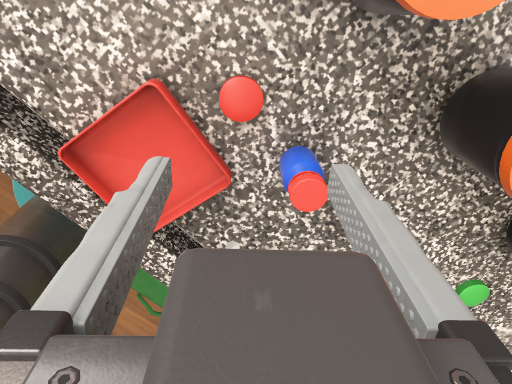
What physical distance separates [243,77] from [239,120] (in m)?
0.042

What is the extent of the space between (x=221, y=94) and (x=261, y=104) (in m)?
0.040

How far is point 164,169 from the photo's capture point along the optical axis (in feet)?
0.491

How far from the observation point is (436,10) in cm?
19.5

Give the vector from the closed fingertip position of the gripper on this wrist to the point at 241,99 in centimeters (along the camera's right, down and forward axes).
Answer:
(-1.2, -8.1, 14.8)

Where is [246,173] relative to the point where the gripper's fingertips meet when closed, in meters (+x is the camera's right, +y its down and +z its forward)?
(-0.008, -0.012, 0.202)

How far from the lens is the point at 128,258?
0.340ft

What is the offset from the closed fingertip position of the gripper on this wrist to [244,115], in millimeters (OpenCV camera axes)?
(-9, -68, 157)

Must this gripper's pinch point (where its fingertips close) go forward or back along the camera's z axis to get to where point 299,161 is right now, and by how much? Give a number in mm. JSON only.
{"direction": "forward", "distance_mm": 150}

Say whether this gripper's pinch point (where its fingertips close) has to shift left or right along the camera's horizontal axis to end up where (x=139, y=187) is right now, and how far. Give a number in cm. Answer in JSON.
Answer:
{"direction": "left", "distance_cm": 4.5}

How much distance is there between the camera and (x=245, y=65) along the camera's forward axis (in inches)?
12.40

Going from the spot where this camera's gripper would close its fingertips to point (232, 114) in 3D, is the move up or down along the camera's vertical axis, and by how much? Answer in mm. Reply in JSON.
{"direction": "up", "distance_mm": 69}

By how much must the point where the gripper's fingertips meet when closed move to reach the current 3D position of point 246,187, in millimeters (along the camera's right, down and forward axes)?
(-9, 3, 211)

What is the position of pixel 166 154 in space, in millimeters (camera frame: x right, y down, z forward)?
(-97, -41, 354)

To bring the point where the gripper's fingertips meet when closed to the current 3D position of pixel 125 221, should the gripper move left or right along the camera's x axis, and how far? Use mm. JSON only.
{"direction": "left", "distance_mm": 42}

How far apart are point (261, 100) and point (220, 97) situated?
4.0 cm

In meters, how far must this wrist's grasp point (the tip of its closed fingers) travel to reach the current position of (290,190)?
0.136

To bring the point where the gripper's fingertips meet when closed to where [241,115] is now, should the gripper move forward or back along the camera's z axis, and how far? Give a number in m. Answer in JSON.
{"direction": "forward", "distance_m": 0.157}

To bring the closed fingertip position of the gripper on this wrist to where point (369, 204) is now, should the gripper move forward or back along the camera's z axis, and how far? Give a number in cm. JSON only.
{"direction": "back", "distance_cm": 3.9}

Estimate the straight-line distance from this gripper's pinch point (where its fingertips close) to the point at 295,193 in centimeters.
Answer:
13.5
